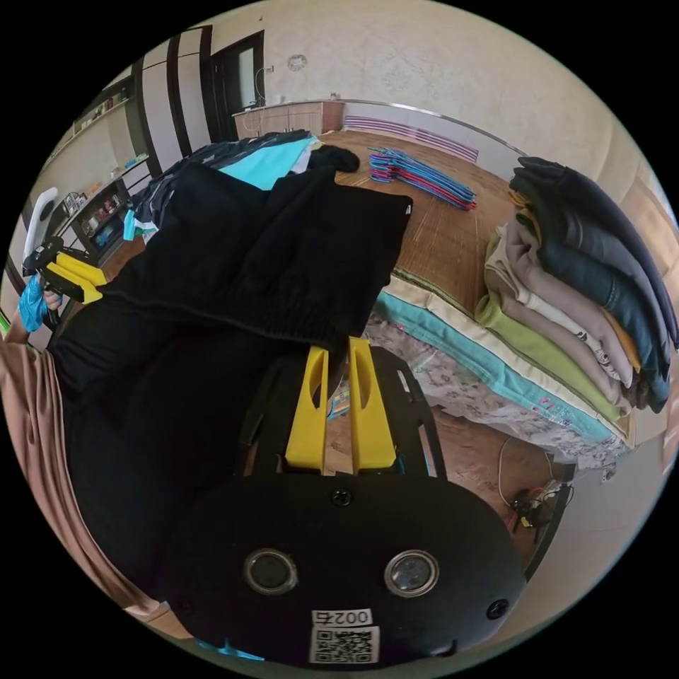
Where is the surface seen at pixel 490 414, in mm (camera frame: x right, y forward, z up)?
(403, 427, -196)

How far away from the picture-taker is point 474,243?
41.9 cm

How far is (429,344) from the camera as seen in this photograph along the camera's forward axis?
342mm

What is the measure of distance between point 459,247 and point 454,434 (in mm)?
790

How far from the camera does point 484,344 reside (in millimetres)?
294

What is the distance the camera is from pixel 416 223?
42.1cm

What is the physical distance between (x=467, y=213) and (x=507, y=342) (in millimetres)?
511

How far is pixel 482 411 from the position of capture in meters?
0.44

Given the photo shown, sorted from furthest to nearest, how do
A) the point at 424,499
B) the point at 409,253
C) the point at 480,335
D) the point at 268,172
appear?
the point at 268,172 > the point at 409,253 > the point at 480,335 > the point at 424,499

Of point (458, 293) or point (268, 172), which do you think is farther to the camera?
point (268, 172)

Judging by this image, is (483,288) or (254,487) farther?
(483,288)

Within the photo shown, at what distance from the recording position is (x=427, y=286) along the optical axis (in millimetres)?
317

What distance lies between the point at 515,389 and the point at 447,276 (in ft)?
0.91

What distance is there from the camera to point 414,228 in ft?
1.33

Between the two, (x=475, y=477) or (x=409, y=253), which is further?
(x=475, y=477)

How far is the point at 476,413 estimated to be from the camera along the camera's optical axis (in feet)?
1.52

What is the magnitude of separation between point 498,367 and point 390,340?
0.22 m

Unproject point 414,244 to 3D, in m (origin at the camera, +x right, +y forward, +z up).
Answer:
(0.154, 0.374, 0.207)

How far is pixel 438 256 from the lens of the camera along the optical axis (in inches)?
14.39

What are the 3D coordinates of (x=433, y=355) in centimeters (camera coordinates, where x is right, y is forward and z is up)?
(18.0, 36.7, -2.5)

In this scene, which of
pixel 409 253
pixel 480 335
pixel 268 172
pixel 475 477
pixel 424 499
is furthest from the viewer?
pixel 475 477

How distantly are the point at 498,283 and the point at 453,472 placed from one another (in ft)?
2.76

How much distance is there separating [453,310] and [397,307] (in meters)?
0.10
